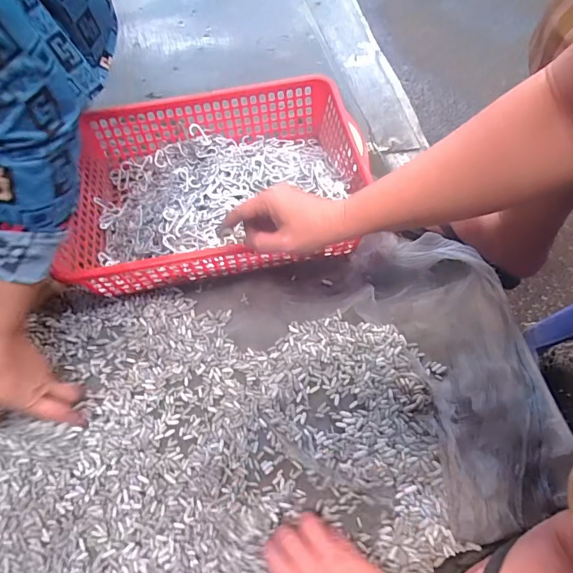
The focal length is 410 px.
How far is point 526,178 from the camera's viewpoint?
1.042ft

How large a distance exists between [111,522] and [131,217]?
0.382 meters

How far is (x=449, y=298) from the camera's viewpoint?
1.709 feet

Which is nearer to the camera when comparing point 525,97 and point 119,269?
point 525,97

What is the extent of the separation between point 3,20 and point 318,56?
649mm

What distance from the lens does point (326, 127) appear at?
662 mm

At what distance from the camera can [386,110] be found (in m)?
0.731

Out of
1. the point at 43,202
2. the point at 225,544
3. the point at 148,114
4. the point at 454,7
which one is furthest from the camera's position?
the point at 454,7

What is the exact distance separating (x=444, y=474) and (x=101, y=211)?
0.567m

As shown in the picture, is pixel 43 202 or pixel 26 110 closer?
pixel 26 110

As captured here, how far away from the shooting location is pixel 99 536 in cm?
42.9

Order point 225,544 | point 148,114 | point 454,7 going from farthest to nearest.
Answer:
point 454,7 > point 148,114 > point 225,544

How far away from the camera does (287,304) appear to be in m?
0.542

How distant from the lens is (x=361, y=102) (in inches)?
28.82

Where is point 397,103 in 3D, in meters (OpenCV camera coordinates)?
(0.198, -0.327, 0.740)

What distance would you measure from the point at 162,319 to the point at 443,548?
40.2 cm

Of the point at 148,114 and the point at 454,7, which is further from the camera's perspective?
the point at 454,7

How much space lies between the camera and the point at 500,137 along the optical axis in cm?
32.1

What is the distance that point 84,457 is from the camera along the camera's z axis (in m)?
0.447

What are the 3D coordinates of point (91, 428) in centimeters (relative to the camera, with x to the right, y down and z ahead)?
(-21.6, 15.8, 46.1)

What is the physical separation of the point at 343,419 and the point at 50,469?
12.60 inches

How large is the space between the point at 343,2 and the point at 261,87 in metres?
0.469

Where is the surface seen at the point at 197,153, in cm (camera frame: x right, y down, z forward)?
(-14.0, -20.7, 64.7)
